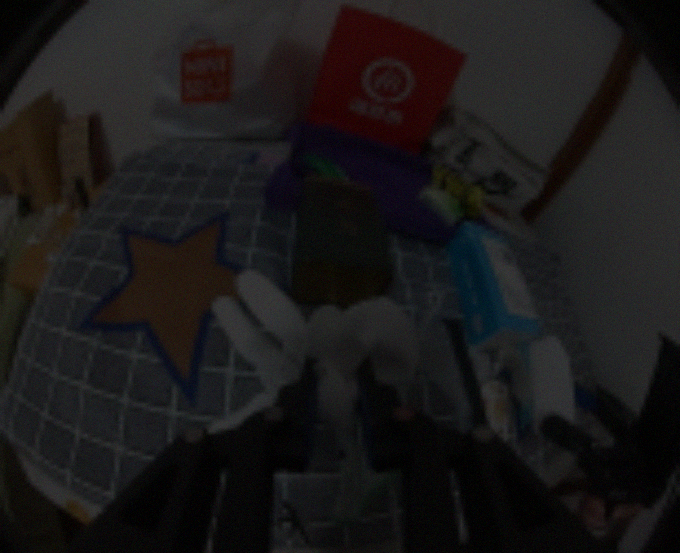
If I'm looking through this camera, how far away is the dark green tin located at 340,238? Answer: 208 mm
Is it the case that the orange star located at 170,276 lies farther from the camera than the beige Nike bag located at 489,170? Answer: nope
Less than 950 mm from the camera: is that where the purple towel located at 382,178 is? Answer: yep
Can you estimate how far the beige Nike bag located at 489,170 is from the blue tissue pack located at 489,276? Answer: 335 mm
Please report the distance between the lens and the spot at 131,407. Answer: 139 mm
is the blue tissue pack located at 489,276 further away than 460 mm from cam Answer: nope
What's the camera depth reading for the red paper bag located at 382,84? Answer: 328 mm
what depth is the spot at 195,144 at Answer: 319 mm
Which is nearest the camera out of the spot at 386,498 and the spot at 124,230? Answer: the spot at 386,498
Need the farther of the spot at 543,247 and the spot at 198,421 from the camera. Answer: the spot at 543,247
